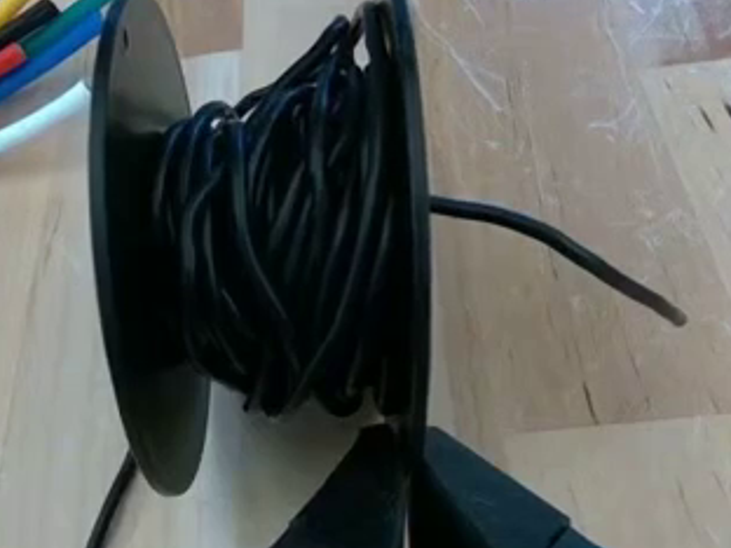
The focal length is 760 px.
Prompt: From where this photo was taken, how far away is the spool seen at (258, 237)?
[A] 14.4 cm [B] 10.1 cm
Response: [B]

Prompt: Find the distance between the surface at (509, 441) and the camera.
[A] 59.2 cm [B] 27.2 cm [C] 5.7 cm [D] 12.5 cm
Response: [D]

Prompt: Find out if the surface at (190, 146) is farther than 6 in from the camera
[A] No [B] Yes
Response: [A]

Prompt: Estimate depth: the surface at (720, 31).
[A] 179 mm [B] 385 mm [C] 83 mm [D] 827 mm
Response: [A]

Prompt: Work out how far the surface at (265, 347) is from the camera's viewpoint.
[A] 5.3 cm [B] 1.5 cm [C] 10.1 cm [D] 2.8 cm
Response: [C]

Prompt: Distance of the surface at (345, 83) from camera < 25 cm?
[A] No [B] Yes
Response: [B]

